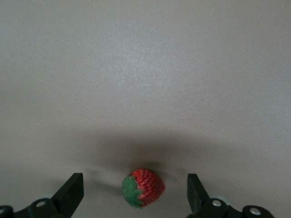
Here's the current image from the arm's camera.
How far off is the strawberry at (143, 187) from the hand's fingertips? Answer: 1.6 cm.
